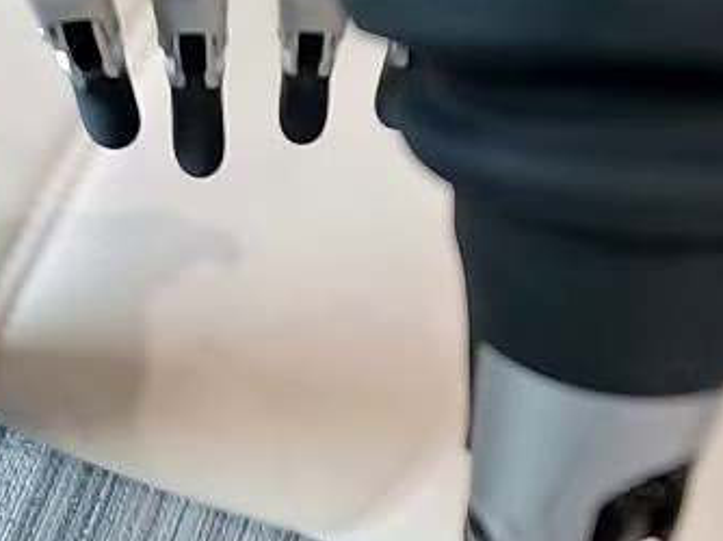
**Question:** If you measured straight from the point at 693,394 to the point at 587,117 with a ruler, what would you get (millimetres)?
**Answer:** 26 millimeters

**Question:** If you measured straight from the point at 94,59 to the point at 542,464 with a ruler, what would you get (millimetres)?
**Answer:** 117 millimeters

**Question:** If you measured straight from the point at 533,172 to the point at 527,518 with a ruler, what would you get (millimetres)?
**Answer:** 37 millimeters

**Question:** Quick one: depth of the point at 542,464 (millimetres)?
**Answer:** 65 millimeters

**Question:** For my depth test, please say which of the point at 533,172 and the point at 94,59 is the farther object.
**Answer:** the point at 94,59

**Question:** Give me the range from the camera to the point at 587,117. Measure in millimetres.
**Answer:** 51 millimeters

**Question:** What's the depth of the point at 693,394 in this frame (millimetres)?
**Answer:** 60 millimeters

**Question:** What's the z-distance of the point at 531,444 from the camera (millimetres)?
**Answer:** 64 millimeters

